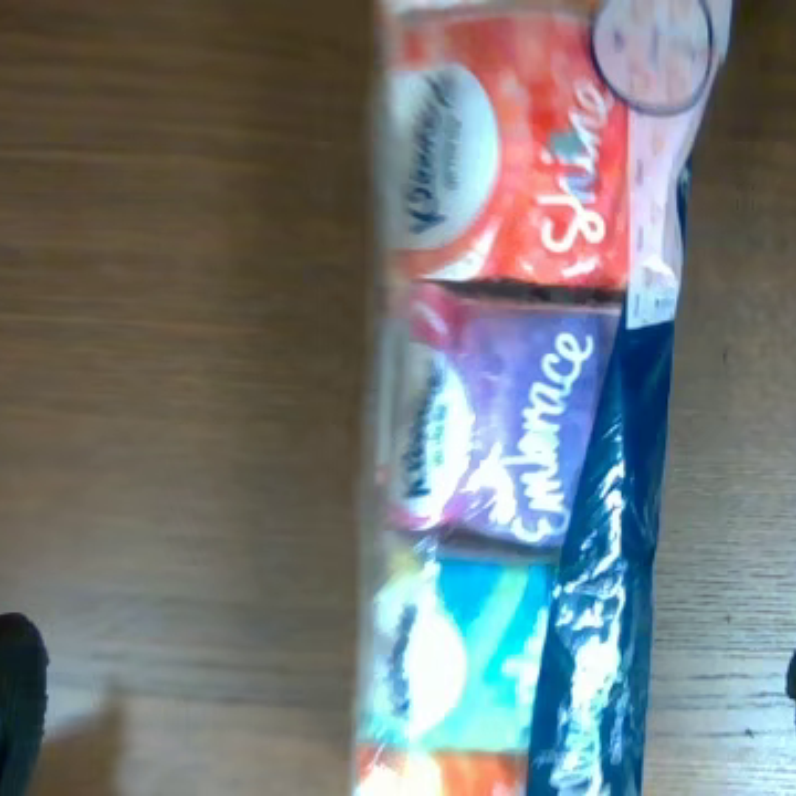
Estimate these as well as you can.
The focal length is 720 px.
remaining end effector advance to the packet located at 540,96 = 0.078 meters
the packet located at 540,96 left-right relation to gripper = right
